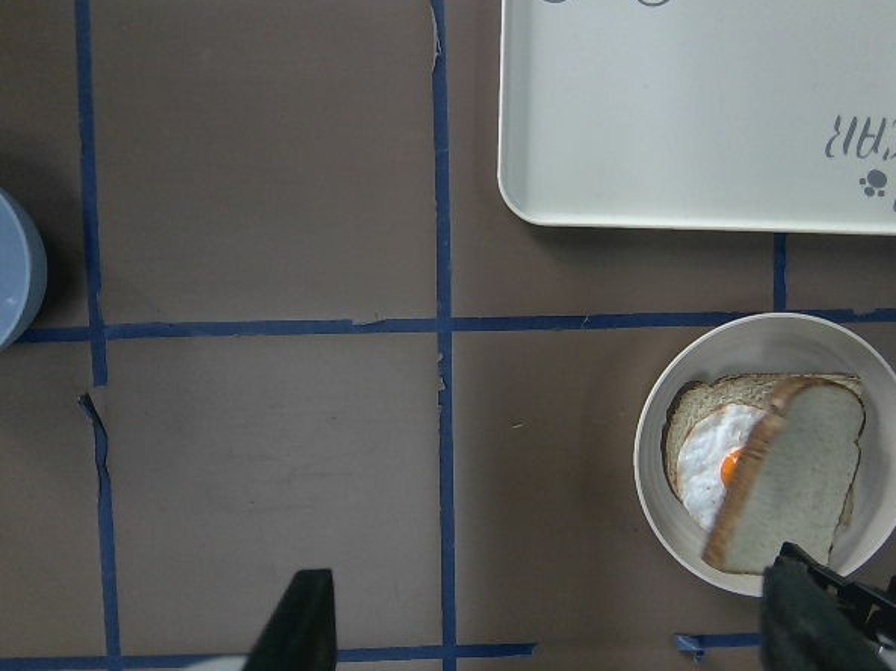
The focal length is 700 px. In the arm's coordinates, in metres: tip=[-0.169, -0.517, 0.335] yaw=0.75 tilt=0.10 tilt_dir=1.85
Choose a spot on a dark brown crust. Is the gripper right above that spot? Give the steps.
Dark brown crust: pixel (766, 429)
Going straight down, the gripper lands at: (486, 406)
Error right in the image ~ 0.185 m
Error up in the image ~ -0.015 m
Image right, in the arm's axes = (cos(yaw), sin(yaw)) = (cos(0.75), sin(0.75)) = (0.732, 0.682)
Image up, in the arm's axes = (-sin(yaw), cos(yaw)) = (-0.682, 0.732)
Move = error right * image right + error up * image up = 0.185 * (0.732, 0.682) + (-0.015) * (-0.682, 0.732) = (0.146, 0.115) m
Target = tip + move = (-0.169, -0.517) + (0.146, 0.115) = (-0.023, -0.402) m
Distance to move = sqrt(0.146**2 + 0.115**2) = 0.186 m
Lined up (within 0.02 m)? 0.186 >= 0.02, so no
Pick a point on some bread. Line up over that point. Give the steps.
Bread: pixel (787, 491)
Going straight down, the gripper lands at: (486, 406)
Error right in the image ~ 0.202 m
Error up in the image ~ -0.058 m
Image right, in the arm's axes = (cos(yaw), sin(yaw)) = (cos(0.75), sin(0.75)) = (0.732, 0.682)
Image up, in the arm's axes = (-sin(yaw), cos(yaw)) = (-0.682, 0.732)
Move = error right * image right + error up * image up = 0.202 * (0.732, 0.682) + (-0.058) * (-0.682, 0.732) = (0.187, 0.095) m
Target = tip + move = (-0.169, -0.517) + (0.187, 0.095) = (0.018, -0.422) m
Distance to move = sqrt(0.187**2 + 0.095**2) = 0.210 m
Lined up to begin with (within 0.02 m)? 0.210 >= 0.02, so no
